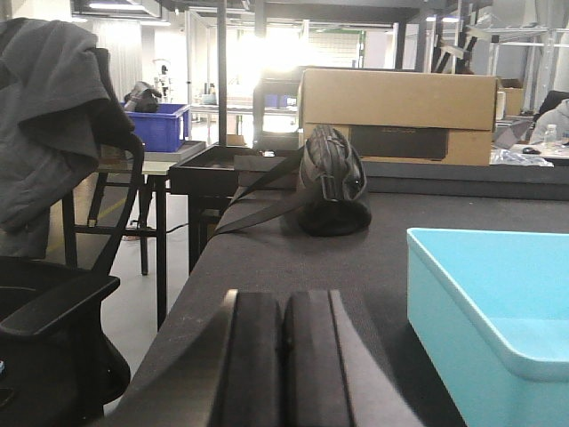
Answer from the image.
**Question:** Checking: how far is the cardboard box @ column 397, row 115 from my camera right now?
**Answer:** Approximately 1.045 m.

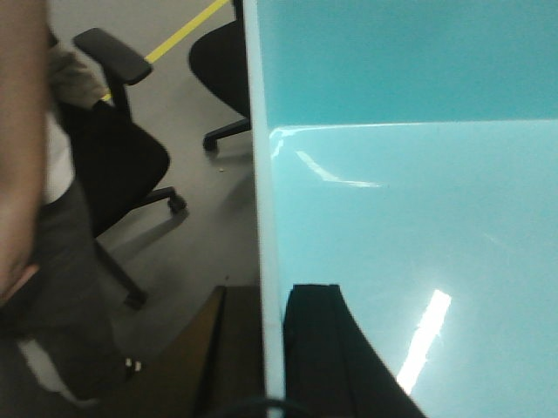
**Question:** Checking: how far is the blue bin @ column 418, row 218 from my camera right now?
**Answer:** Approximately 0.214 m.

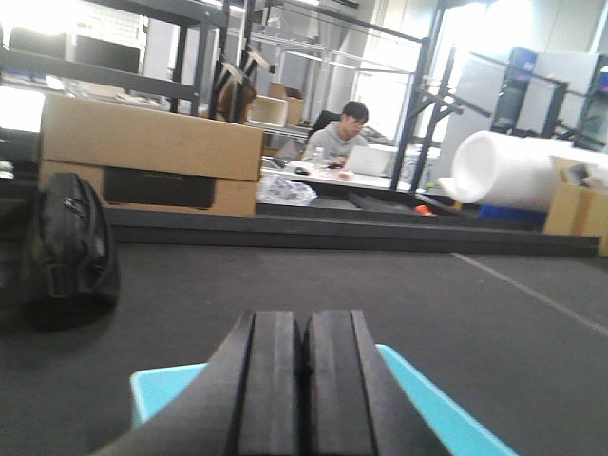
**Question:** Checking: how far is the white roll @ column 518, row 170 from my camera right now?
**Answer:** Approximately 1.835 m.

